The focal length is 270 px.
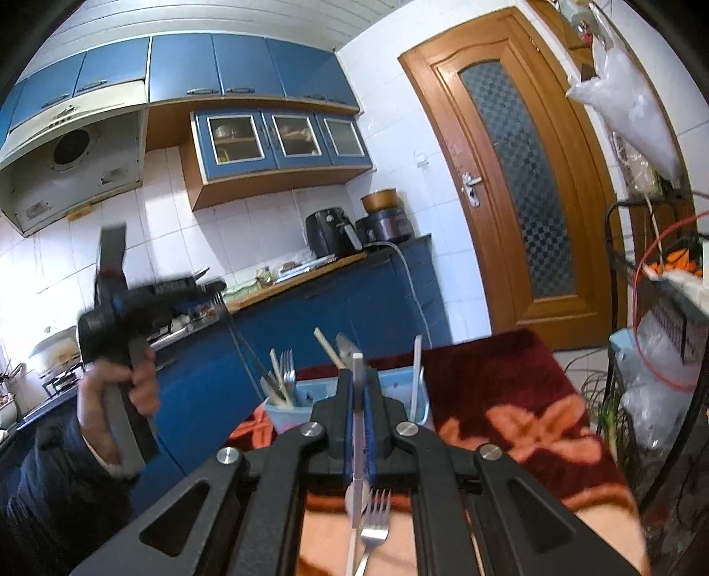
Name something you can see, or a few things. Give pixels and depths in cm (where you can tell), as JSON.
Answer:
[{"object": "thin white stick", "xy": [357, 443]}, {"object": "table", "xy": [510, 377], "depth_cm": 36.4}]

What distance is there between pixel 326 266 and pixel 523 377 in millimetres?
826

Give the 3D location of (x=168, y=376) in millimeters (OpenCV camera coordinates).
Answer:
(-545, 202, 640)

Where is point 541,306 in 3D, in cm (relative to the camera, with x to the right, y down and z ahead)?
(98.1, -0.7, 118.8)

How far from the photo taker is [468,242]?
4.656 feet

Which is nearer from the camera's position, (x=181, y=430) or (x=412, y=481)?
(x=412, y=481)

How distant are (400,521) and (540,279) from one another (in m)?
1.366

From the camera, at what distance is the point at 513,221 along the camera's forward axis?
1.136 m

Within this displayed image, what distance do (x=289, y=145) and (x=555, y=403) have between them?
145.3cm

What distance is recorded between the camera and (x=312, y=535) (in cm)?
20.9

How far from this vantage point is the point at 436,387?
423 millimetres

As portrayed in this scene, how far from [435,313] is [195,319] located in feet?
4.299

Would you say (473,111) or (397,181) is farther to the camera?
(397,181)

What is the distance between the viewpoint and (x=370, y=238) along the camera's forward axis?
1530 millimetres

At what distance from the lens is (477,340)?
1.711ft

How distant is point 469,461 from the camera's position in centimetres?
6.9

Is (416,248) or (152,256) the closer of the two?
(152,256)

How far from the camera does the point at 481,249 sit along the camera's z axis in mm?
1297
